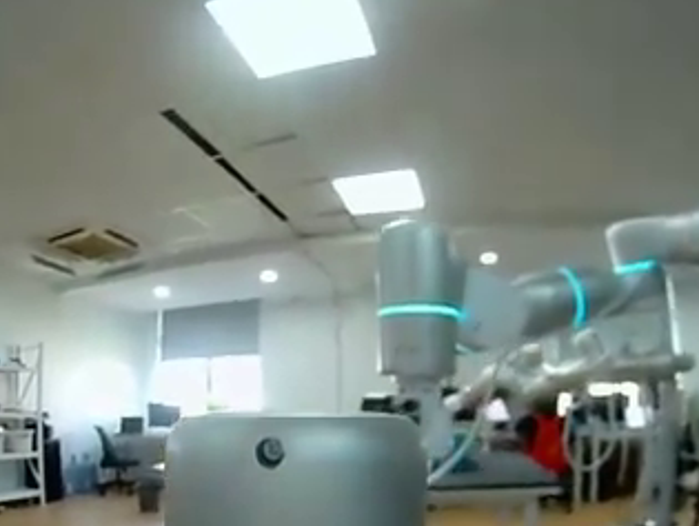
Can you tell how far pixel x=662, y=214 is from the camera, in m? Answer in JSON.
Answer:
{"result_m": 3.61}
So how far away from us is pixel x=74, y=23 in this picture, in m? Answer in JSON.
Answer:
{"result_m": 1.67}
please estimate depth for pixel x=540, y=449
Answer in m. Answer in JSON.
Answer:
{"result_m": 3.84}
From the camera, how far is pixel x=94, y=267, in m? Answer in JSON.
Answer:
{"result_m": 4.64}
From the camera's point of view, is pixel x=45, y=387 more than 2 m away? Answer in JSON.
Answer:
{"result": true}
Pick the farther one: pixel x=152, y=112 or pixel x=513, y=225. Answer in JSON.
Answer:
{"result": "pixel x=513, y=225"}
